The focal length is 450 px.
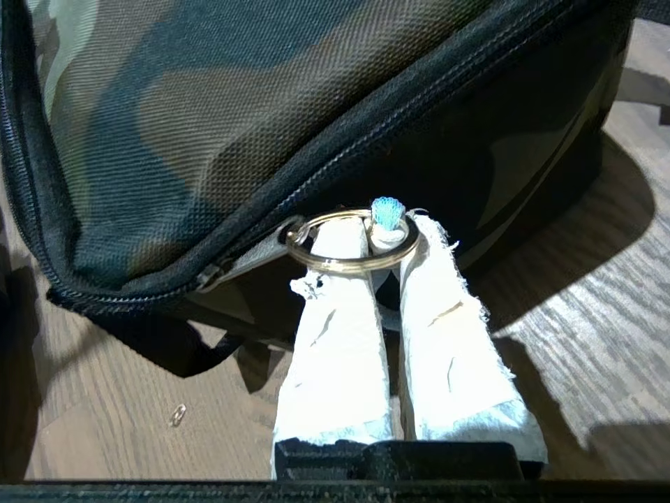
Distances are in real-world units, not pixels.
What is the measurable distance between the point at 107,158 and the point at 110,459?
293 millimetres

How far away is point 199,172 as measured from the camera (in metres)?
0.125

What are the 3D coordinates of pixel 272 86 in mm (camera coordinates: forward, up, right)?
(125, 46, -18)

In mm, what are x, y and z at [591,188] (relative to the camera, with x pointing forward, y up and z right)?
(246, 35, 143)

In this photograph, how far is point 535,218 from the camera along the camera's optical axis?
0.247 metres

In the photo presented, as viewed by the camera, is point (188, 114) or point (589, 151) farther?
point (589, 151)

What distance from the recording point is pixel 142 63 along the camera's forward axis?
0.156 metres

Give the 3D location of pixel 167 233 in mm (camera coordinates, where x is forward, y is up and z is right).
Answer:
(127, 5, -48)

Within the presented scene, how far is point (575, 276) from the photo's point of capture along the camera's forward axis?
9.33 inches

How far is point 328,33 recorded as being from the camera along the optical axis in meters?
0.123

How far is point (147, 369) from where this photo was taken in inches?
13.93

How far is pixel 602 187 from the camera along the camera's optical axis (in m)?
0.244

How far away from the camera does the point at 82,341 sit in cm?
39.1

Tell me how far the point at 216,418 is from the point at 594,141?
29.9 centimetres

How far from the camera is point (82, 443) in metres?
0.362

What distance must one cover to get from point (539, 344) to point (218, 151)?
0.644 feet

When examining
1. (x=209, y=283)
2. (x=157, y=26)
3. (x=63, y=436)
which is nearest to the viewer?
(x=209, y=283)

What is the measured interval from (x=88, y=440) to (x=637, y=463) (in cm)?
37.9

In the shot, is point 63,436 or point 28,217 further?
point 63,436

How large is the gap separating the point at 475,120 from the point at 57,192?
13.6 centimetres

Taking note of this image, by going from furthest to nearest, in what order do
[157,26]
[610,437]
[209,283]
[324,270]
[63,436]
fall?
[63,436]
[610,437]
[157,26]
[209,283]
[324,270]
